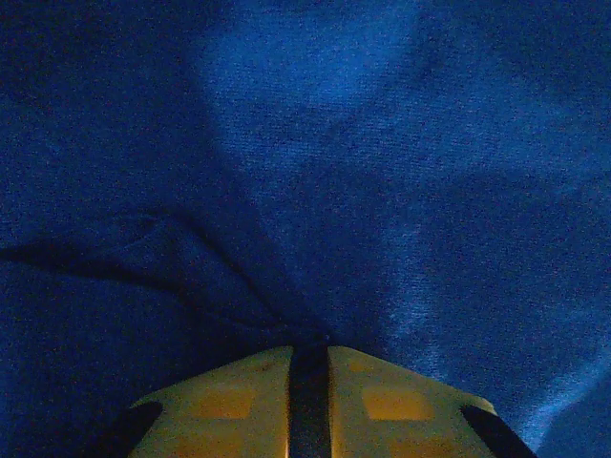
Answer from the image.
Is the point at <104, 244> less than 200 mm from the camera? Answer yes or no. yes
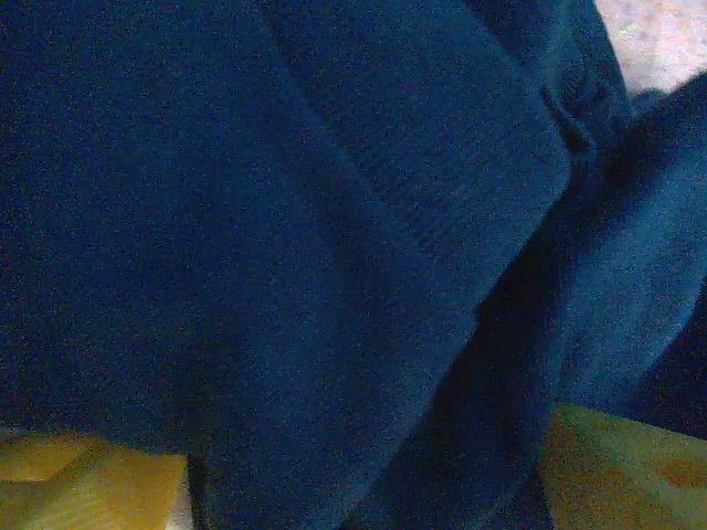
Is the point at <495, 363> less than 100 mm from the camera? Answer yes or no. yes
